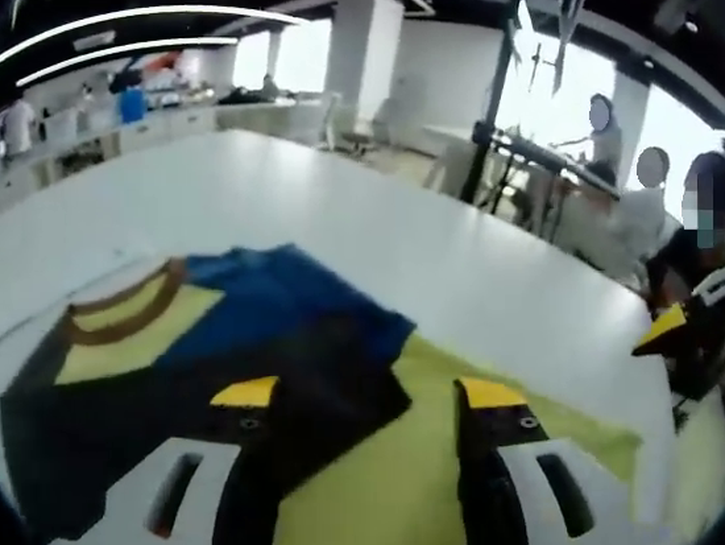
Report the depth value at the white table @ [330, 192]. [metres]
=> approx. 0.409m
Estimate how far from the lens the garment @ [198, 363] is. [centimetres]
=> approx. 14.7cm
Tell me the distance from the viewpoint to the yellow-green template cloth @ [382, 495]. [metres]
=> approx. 0.106m
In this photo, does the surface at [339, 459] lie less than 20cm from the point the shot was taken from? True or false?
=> true
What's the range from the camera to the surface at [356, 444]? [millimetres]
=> approx. 128mm
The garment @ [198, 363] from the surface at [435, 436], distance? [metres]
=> approx. 0.149m
